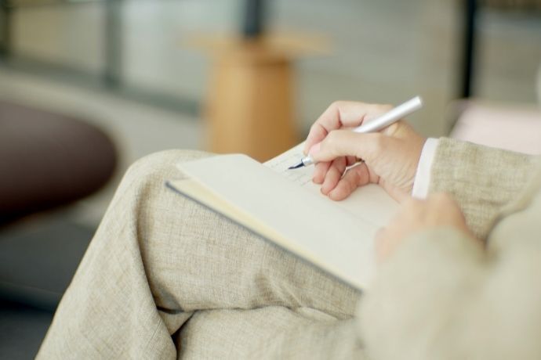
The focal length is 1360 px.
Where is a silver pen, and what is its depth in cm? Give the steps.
Position in the image: (375, 124)
Opposite edges: (288, 168), (421, 99)
Size in the image = sqrt((421 - 288)^2 + (168 - 99)^2) = 150 px
Physical size ≈ 13.9 cm
Depth = focal length * physical size / size in the image = 1360 * 13.9 / 150 = 126.0 cm
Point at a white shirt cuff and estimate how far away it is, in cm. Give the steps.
Position in the image: (424, 169)
Opposite edges: (418, 198), (432, 138)
Size in the image = sqrt((432 - 418)^2 + (198 - 138)^2) = 62 px
Physical size ≈ 5.6 cm
Depth = focal length * physical size / size in the image = 1360 * 5.6 / 62 = 122.8 cm
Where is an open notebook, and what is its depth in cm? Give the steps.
Position in the image: (292, 210)
Opposite edges: (178, 164), (372, 243)
Size in the image = sqrt((372 - 178)^2 + (243 - 164)^2) = 209 px
Physical size ≈ 17.7 cm
Depth = focal length * physical size / size in the image = 1360 * 17.7 / 209 = 115.2 cm
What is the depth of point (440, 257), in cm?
101.4
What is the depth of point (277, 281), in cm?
120.0
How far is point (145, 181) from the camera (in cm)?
123.2
